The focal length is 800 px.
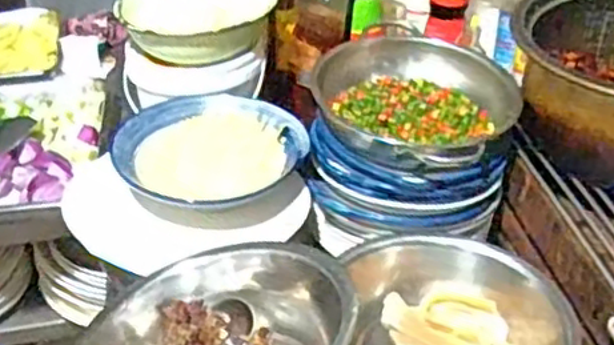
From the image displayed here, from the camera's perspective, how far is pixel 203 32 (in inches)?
42.93

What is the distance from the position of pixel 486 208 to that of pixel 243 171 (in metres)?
0.315

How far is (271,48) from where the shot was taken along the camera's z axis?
1.340 meters

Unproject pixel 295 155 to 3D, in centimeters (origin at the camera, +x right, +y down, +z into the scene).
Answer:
(-1.6, -2.2, 102.4)

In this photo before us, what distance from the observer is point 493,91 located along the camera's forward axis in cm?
107.0

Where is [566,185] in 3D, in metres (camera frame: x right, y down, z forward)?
(0.311, 0.017, 0.994)

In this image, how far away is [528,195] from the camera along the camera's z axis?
1.039m

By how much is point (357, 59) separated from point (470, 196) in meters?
0.248

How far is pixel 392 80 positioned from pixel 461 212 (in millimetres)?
220

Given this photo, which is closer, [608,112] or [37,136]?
[608,112]

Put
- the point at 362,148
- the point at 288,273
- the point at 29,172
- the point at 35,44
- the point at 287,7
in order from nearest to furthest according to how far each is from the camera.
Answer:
1. the point at 288,273
2. the point at 362,148
3. the point at 29,172
4. the point at 287,7
5. the point at 35,44

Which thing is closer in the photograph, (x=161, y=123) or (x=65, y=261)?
(x=161, y=123)

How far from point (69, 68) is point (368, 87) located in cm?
62.8

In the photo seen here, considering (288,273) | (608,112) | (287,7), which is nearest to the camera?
(288,273)

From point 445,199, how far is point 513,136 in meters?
0.125

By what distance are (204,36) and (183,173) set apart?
207 mm

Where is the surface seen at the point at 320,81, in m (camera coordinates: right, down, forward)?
(0.017, -0.123, 1.111)

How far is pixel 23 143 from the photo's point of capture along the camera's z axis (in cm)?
124.4

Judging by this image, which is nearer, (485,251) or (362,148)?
(485,251)

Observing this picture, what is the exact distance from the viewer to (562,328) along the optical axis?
0.841 meters

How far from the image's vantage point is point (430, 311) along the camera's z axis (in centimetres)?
96.7

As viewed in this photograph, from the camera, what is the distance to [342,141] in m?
1.045

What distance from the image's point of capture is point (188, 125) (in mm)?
1063
